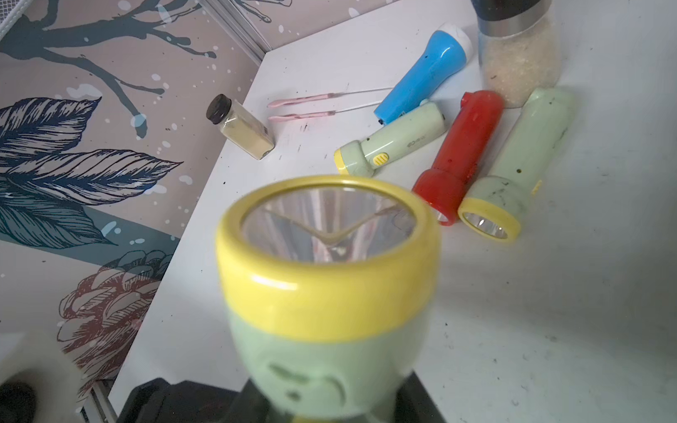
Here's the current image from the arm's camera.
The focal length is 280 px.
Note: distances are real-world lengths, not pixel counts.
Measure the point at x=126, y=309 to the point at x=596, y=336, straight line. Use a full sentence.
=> As the crow flies, the point at x=126, y=309 to the point at x=596, y=336 is 68.2 centimetres.
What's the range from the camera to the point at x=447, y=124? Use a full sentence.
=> Relative to the camera, the point at x=447, y=124 sits at a depth of 30.8 centimetres.
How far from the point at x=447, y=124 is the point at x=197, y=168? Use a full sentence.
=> A straight line from the point at x=197, y=168 to the point at x=447, y=124 would be 53.0 centimetres long.
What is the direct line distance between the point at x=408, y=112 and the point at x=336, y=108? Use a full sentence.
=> The real-world distance between the point at x=408, y=112 and the point at x=336, y=108 is approximately 15.5 centimetres.
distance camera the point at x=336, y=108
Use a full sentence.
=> The distance from the camera to the point at x=336, y=108 is 42.3 centimetres.
